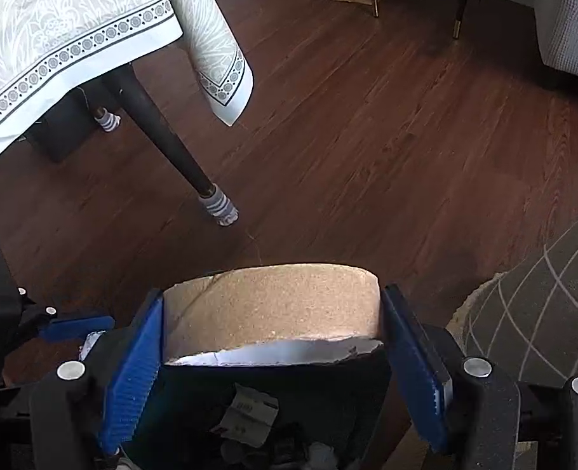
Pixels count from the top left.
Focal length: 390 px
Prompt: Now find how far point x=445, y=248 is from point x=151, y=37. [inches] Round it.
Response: 23 in.

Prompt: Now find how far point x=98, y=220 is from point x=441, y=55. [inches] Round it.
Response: 41 in.

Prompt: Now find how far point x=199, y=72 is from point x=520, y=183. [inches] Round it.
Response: 26 in.

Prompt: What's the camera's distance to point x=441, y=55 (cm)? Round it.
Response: 100 cm.

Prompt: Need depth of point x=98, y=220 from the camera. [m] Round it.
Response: 0.83 m.

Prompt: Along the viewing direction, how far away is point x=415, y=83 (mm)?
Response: 937 mm.

